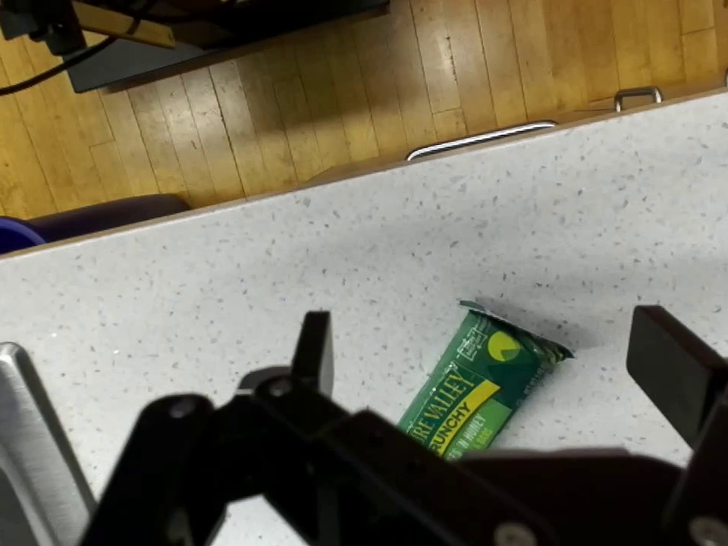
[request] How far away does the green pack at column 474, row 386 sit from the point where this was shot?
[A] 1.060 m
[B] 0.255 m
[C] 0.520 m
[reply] B
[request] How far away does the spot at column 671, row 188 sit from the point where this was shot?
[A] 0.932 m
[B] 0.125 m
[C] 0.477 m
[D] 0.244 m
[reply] D
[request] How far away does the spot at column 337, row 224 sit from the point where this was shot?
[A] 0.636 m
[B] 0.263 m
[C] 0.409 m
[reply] B
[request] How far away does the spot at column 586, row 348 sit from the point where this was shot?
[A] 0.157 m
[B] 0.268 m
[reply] B
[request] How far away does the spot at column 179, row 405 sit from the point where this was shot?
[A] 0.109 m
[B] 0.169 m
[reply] A
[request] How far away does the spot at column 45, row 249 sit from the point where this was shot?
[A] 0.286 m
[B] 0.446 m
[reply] A
